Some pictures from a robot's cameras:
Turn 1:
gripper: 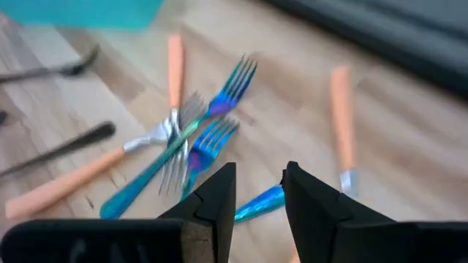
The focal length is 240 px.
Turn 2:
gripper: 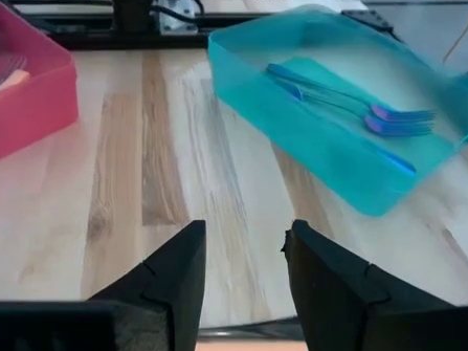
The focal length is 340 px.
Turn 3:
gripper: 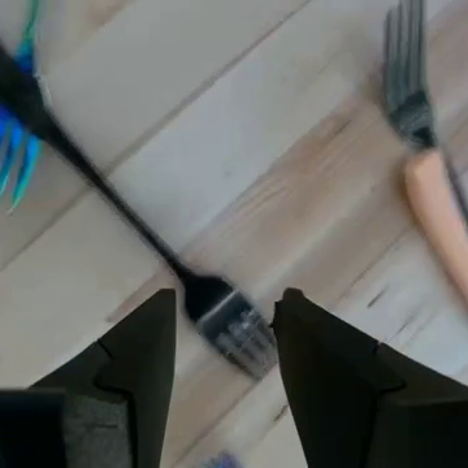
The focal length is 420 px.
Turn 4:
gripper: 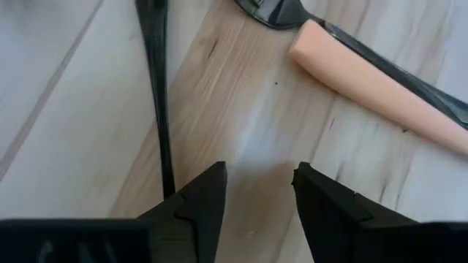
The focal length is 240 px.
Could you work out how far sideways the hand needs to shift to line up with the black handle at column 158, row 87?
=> 4.4 centimetres to the left
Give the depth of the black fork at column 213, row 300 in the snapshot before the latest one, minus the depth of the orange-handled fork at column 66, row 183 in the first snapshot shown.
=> -4.6 centimetres
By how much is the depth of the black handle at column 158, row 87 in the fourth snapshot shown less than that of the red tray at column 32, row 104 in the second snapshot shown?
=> 20.9 centimetres
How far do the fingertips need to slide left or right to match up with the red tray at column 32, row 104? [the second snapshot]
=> 17.7 centimetres to the left
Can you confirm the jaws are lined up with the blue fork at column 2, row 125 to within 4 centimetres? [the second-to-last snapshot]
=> No
